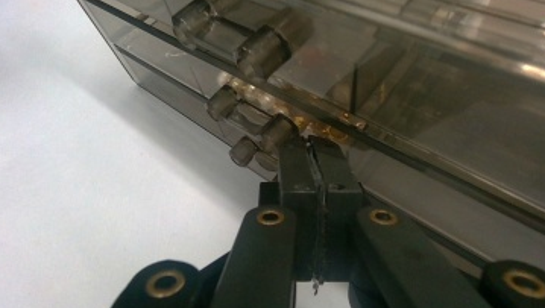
Question: Guess how far the box at pixel (430,62) is from the lens. I need it in m. Reply in plain English.
Answer: The camera is 0.061 m from the box at pixel (430,62).

Question: In this picture, how far from the camera is the spot at pixel (34,113), in m? Reply in plain English.
Answer: Roughly 0.215 m from the viewpoint.

Question: Is the spot at pixel (390,108) more distant from the camera than 0.19 m? Reply YES or NO.
Answer: NO

Question: I'd like the distance from the camera to the spot at pixel (17,140). I need it in m. Reply in plain English.
Answer: The camera is 0.206 m from the spot at pixel (17,140).

Question: Does the gap between the lens and the spot at pixel (348,175) exceed 0.16 m? Reply YES or NO.
Answer: NO

Question: Give me the range from the camera to the spot at pixel (34,225). I need it in m. Reply in plain English.
Answer: 0.172 m from the camera.

Question: please estimate depth for the spot at pixel (318,0)
I need it in m. Reply in plain English.
Answer: I'd say 0.068 m.

Question: How far is the spot at pixel (34,225) away from the box at pixel (430,62), in m? Reply in plain English.
Answer: Best guess: 0.197 m.

